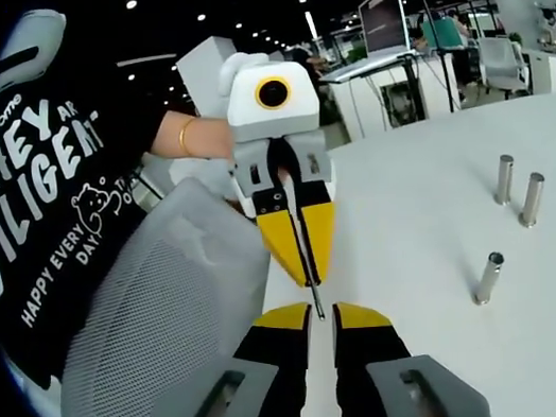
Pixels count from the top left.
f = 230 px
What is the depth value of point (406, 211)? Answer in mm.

266 millimeters.

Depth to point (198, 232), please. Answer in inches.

12.0 inches.

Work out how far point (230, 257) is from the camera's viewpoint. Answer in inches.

12.8 inches.

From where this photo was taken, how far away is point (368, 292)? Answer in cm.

20.8 centimeters.

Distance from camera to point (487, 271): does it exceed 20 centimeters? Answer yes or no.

No.

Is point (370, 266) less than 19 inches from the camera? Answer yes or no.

Yes.

